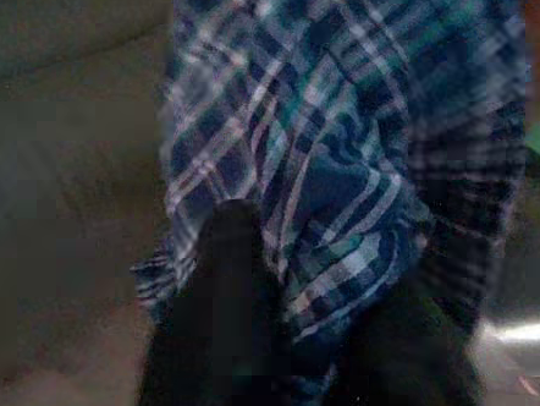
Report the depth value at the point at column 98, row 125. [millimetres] 494 mm
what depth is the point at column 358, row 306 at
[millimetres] 61 mm
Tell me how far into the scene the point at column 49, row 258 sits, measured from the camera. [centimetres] 46.8 cm
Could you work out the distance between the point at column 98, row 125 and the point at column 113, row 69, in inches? 3.6 in
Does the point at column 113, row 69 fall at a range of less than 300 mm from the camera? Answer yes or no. no
